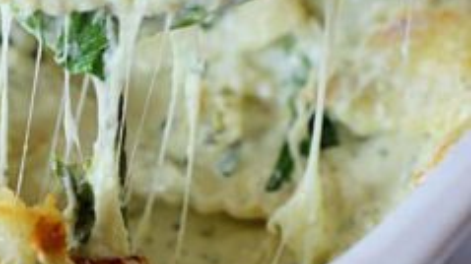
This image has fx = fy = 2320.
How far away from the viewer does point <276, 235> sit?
49.2 cm
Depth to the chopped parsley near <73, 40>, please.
45.2 cm
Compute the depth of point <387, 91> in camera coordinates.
49.4 cm
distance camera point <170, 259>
49.4 cm
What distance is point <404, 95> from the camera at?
49.0 cm
